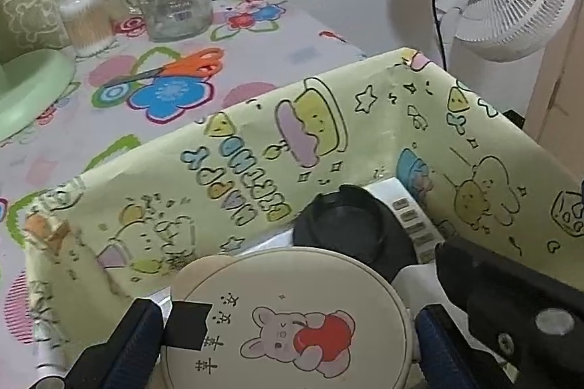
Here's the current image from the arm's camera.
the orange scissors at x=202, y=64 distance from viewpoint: 38.1 centimetres
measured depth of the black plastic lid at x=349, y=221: 19.2 centimetres
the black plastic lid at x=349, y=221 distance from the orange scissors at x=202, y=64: 26.1 centimetres
